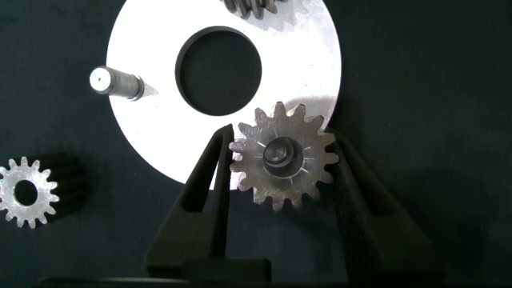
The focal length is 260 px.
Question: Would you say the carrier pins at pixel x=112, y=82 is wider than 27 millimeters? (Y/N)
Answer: N

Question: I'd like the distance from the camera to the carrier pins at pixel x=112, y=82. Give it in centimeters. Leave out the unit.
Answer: 13

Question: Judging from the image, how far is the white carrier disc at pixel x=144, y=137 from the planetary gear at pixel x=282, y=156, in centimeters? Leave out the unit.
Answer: 9

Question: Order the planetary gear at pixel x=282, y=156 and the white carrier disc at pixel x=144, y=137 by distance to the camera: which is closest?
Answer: planetary gear

